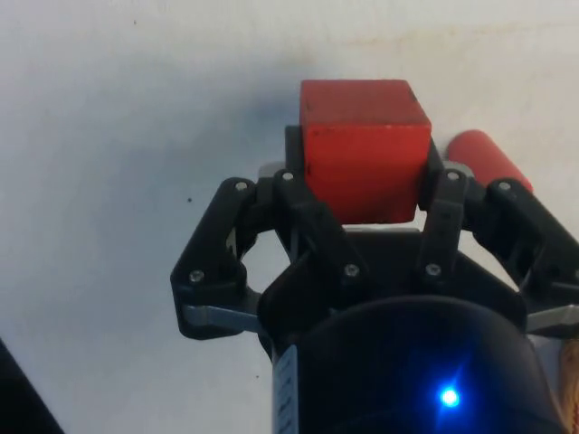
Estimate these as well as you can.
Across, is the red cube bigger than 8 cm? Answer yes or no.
No.
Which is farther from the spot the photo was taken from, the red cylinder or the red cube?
red cylinder
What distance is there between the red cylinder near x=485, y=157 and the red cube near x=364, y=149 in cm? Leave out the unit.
16.1
